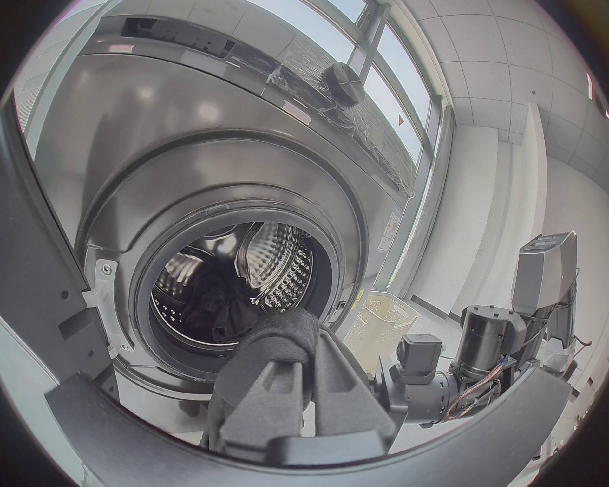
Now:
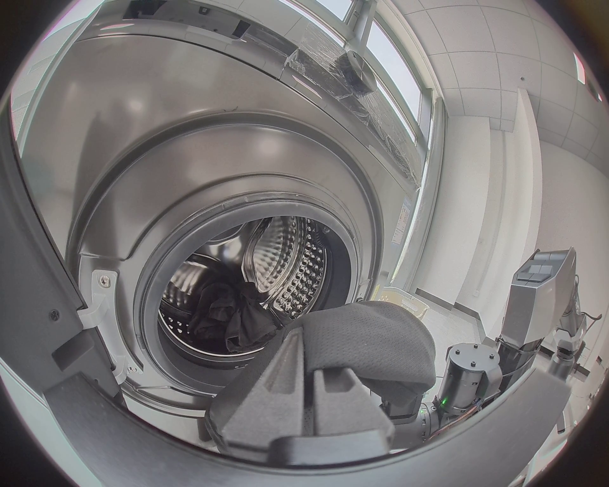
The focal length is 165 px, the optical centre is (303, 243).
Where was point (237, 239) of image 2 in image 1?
[232, 235]
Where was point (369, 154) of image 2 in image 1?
[354, 165]
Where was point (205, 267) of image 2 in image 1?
[200, 261]
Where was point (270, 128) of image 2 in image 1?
[252, 143]
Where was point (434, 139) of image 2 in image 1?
[440, 146]
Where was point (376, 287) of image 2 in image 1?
[360, 292]
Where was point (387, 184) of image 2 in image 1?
[374, 193]
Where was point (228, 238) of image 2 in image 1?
[223, 234]
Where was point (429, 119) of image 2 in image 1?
[437, 127]
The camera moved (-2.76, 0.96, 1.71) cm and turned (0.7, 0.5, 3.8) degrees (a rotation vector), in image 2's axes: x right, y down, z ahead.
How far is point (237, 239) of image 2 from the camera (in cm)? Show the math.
In image 1: (232, 235)
Lens distortion: small
Corrected for the turn = (232, 235) rotated by (-0.7, -0.5, -3.8) degrees = (230, 242)
Disparity in x = 230 − 237 = -7 px, too small to triangulate
Depth ≈ 41.9 cm
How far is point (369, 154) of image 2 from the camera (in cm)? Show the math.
In image 1: (354, 165)
Lens distortion: too large to triangulate
Depth ≈ 20.0 cm
